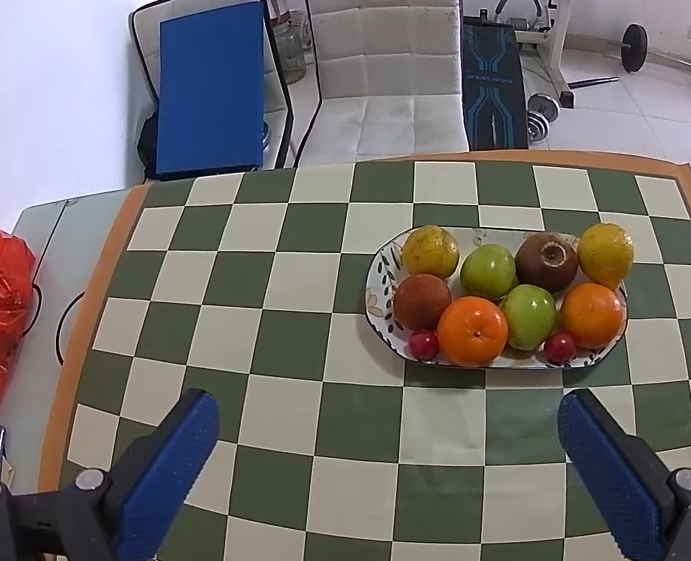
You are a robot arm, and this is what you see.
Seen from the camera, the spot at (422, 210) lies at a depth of 49.8 centimetres.
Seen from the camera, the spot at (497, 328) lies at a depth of 34.0 centimetres.
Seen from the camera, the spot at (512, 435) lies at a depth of 35.3 centimetres.
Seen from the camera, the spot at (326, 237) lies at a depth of 50.1 centimetres.
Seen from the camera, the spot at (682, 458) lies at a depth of 29.6 centimetres.
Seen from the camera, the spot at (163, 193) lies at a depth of 59.2 centimetres.
